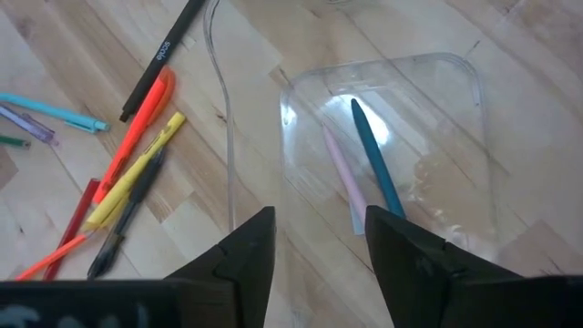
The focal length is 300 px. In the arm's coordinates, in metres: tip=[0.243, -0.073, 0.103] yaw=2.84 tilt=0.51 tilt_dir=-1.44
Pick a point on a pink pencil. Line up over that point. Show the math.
Pink pencil: at (344, 174)
Spot straight below the gripper: (341, 205)
Offset right in the picture: about 0.002 m
Offset up in the picture: about 0.024 m
Picture right, in the arm's axes = (cos(yaw), sin(yaw)) = (cos(2.84), sin(2.84)) = (-0.955, 0.297)
Picture up, in the arm's axes = (-sin(yaw), cos(yaw)) = (-0.297, -0.955)
Move = offset right * picture right + offset up * picture up = 0.002 * (-0.955, 0.297) + 0.024 * (-0.297, -0.955) = (-0.009, -0.022) m
Target = tip + move = (0.243, -0.073) + (-0.009, -0.022) = (0.234, -0.095) m
Length of the move = sqrt((-0.009)^2 + (-0.022)^2) = 0.024 m
Lined up already (within 0.02 m)? 0.024 >= 0.02, so no
